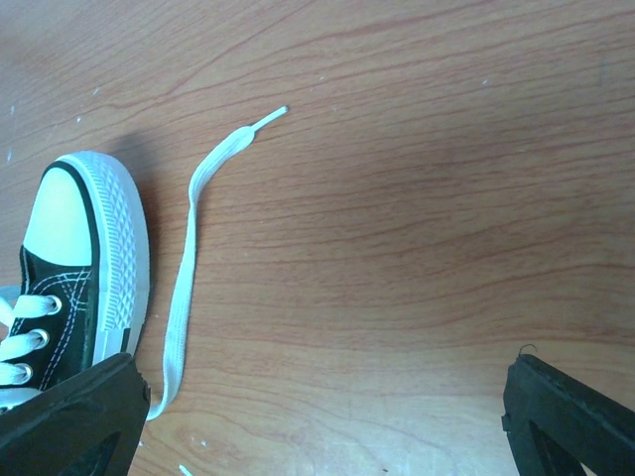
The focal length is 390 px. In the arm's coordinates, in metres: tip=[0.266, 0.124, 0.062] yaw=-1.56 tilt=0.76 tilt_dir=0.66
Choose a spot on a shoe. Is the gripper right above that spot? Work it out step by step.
Shoe: at (77, 312)
Spot straight below the gripper: (397, 347)
Error right in the picture ≈ -0.145 m
Error up in the picture ≈ 0.009 m
Picture right, in the arm's axes = (cos(yaw), sin(yaw)) = (cos(-1.56), sin(-1.56)) = (0.011, -1.000)
Picture up, in the arm's axes = (-sin(yaw), cos(yaw)) = (1.000, 0.011)
Move = error right × picture right + error up × picture up = -0.145 × (0.011, -1.000) + 0.009 × (1.000, 0.011) = (0.007, 0.145) m
New position = tip + move = (0.266, 0.124) + (0.007, 0.145) = (0.273, 0.269) m
Length of the move = √(0.007² + 0.145²) = 0.145 m
Lined up (within 0.02 m)? 0.145 ≥ 0.02, so no
